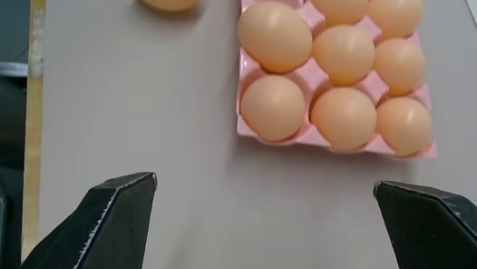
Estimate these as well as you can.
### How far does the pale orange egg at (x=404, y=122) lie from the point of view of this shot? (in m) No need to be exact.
0.22 m

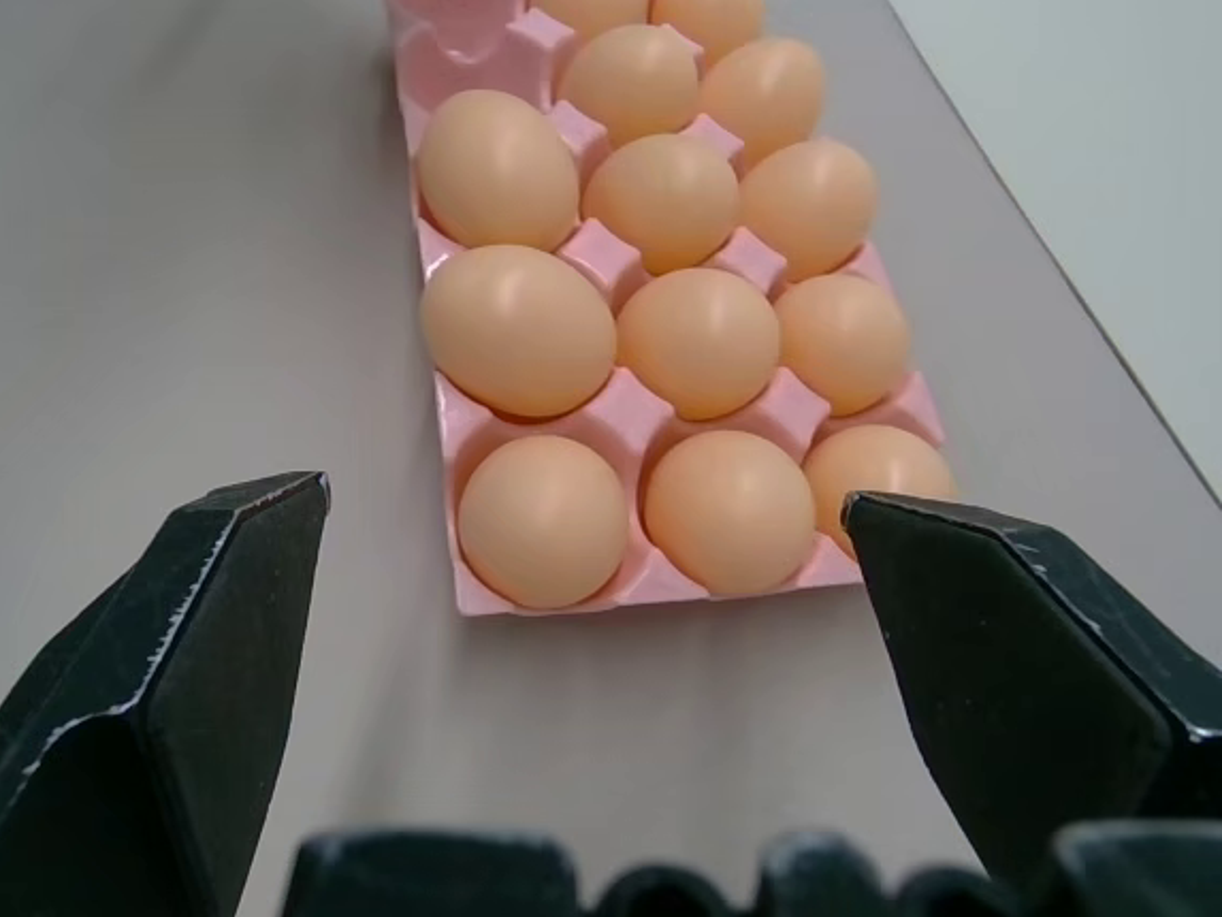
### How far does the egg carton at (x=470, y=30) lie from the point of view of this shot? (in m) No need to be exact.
0.29 m

